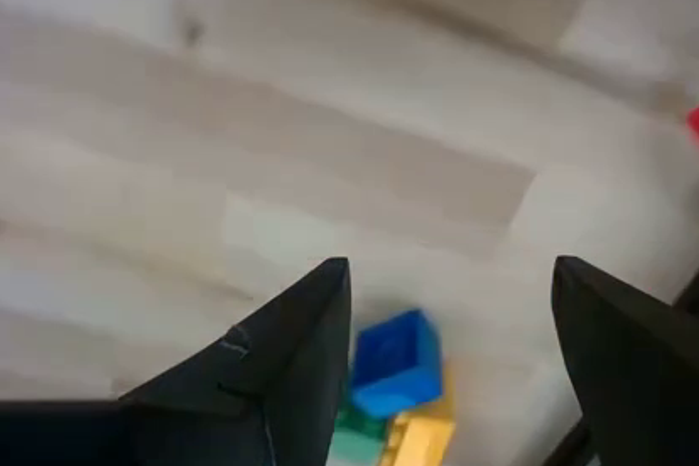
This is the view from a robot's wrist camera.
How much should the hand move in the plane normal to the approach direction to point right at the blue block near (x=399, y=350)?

0.7 inches left, 3.2 inches down

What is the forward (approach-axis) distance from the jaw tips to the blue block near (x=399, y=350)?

About 3.5 inches

